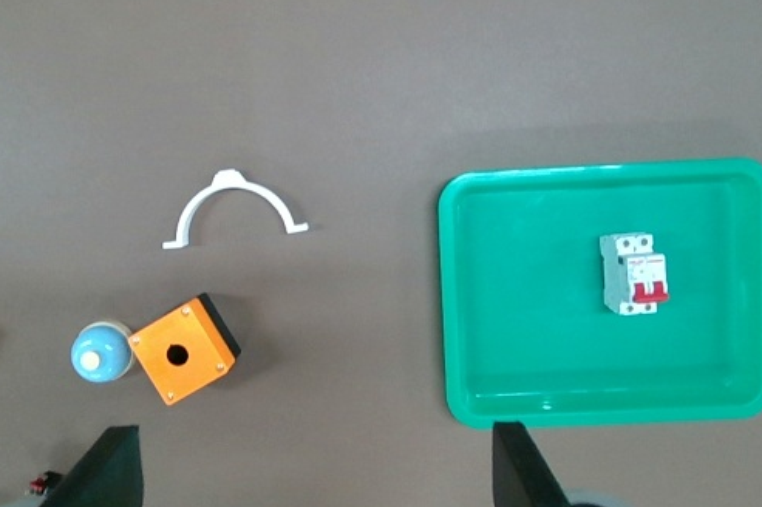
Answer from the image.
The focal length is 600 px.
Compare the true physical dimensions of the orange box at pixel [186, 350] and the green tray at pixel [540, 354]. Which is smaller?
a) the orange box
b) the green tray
a
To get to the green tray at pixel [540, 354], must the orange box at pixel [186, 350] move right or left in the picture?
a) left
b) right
b
